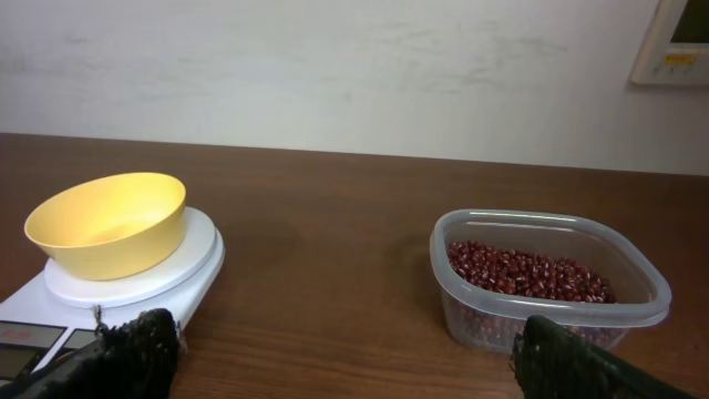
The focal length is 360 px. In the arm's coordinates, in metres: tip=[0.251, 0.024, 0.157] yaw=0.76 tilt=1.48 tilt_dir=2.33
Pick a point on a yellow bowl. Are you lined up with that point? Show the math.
Yellow bowl: at (106, 227)
Spot straight below the gripper: below the picture
Error right in the picture: about -0.241 m
Error up in the picture: about 0.224 m
Picture right, in the arm's axes = (cos(yaw), sin(yaw)) = (cos(0.76), sin(0.76)) = (0.725, 0.689)
Picture up, in the arm's axes = (-sin(yaw), cos(yaw)) = (-0.689, 0.725)
Move = error right * picture right + error up * picture up = -0.241 * (0.725, 0.689) + 0.224 * (-0.689, 0.725) = (-0.329, -0.004) m
Target = tip + move = (0.251, 0.024) + (-0.329, -0.004) = (-0.078, 0.020) m
Distance to move = sqrt((-0.329)^2 + (-0.004)^2) = 0.329 m
Lined up (within 0.02 m)? 0.329 >= 0.02, so no
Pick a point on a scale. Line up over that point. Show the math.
Scale: at (48, 323)
Spot straight below the gripper: below the picture
Error right in the picture: about -0.235 m
Error up in the picture: about 0.126 m
Picture right, in the arm's axes = (cos(yaw), sin(yaw)) = (cos(0.76), sin(0.76)) = (0.725, 0.689)
Picture up, in the arm's axes = (-sin(yaw), cos(yaw)) = (-0.689, 0.725)
Move = error right * picture right + error up * picture up = -0.235 * (0.725, 0.689) + 0.126 * (-0.689, 0.725) = (-0.257, -0.071) m
Target = tip + move = (0.251, 0.024) + (-0.257, -0.071) = (-0.006, -0.047) m
Distance to move = sqrt((-0.257)^2 + (-0.071)^2) = 0.267 m
Lined up already (within 0.02 m)? 0.267 >= 0.02, so no
